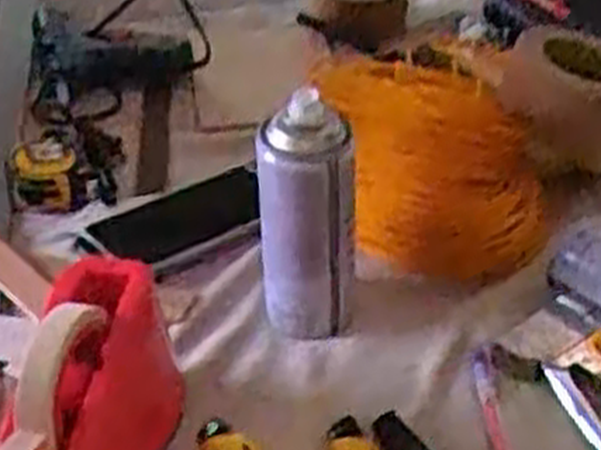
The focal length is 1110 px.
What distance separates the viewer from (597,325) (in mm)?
768

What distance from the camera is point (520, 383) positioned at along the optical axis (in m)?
0.756

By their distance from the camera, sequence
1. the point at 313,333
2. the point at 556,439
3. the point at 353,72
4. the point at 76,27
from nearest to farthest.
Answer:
the point at 556,439 < the point at 313,333 < the point at 353,72 < the point at 76,27

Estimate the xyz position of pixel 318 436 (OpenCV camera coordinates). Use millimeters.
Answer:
(12, 136, 714)

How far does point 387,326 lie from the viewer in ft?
2.619

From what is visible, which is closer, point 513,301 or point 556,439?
point 556,439

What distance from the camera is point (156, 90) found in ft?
3.379

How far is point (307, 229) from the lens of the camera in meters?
0.745

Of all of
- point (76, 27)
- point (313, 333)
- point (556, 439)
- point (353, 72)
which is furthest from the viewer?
point (76, 27)

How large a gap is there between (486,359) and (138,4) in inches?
21.47

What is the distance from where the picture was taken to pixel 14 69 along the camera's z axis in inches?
44.15

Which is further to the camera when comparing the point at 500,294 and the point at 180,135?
the point at 180,135

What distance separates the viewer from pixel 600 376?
748mm

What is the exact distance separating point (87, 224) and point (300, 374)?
23.5 cm

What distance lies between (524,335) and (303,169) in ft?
0.675

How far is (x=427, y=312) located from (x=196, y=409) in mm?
181

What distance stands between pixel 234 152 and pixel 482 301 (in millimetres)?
331

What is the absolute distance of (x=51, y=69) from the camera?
1.020 metres

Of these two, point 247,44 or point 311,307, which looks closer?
point 311,307

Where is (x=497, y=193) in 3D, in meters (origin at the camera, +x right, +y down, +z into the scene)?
(0.149, -0.024, 0.837)

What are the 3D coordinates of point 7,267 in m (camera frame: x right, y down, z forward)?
(-0.226, 0.033, 0.880)

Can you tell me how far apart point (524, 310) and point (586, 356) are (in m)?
0.059

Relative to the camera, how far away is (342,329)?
0.800 meters
